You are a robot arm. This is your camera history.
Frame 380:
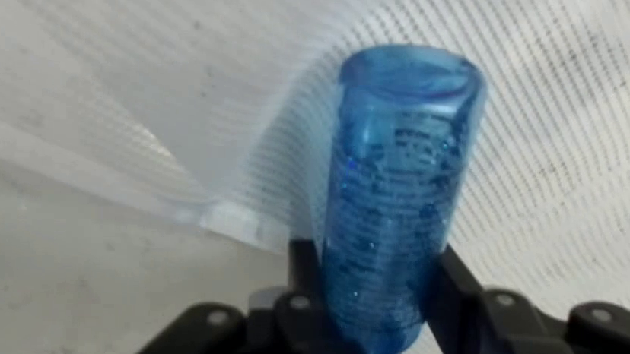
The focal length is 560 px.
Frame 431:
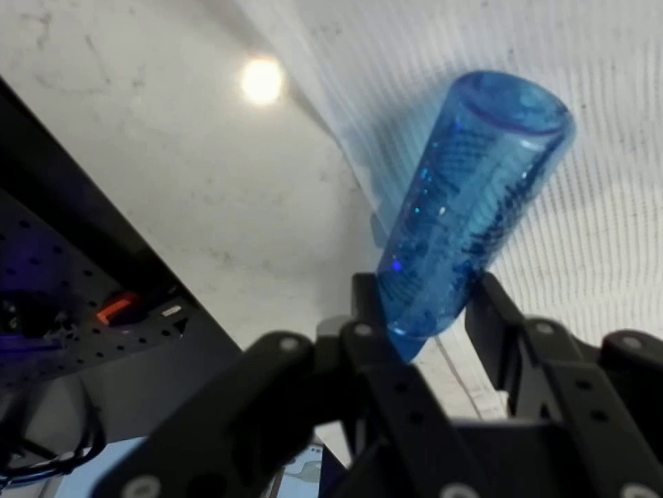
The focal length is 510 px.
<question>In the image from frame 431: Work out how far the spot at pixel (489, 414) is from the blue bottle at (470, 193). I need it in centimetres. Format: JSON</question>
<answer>{"result_cm": 16.9}</answer>
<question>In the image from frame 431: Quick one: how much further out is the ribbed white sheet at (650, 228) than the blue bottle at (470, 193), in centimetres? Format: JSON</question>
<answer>{"result_cm": 3.5}</answer>
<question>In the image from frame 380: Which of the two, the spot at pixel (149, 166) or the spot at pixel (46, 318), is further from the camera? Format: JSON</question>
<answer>{"result": "spot at pixel (46, 318)"}</answer>
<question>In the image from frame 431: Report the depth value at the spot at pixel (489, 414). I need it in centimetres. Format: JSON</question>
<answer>{"result_cm": 26.0}</answer>
